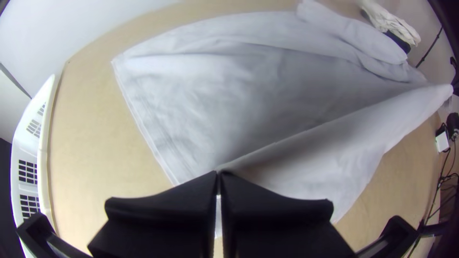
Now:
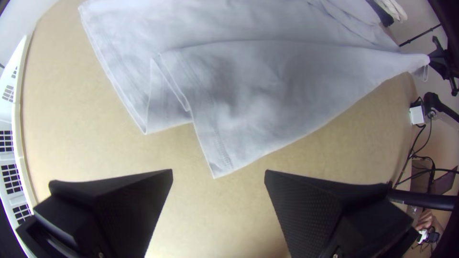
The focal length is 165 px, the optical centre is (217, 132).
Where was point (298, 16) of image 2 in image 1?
[343, 79]
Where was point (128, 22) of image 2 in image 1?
[174, 92]
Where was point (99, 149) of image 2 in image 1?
hidden
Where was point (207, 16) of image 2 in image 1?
[262, 91]
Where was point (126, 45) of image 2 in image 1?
[175, 123]
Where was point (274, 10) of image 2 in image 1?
[322, 76]
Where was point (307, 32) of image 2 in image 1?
[353, 97]
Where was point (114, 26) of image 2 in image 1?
[157, 94]
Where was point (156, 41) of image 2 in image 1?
[211, 122]
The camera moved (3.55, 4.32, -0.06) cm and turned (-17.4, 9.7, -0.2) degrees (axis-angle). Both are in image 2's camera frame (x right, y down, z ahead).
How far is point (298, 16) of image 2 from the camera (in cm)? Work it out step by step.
Match in image 1: (343, 79)
Lens distortion: too large to triangulate
Estimated depth ≈ 19.0 cm
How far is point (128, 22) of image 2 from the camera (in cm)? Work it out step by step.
Match in image 1: (174, 92)
Lens distortion: too large to triangulate
Estimated depth ≈ 15.9 cm
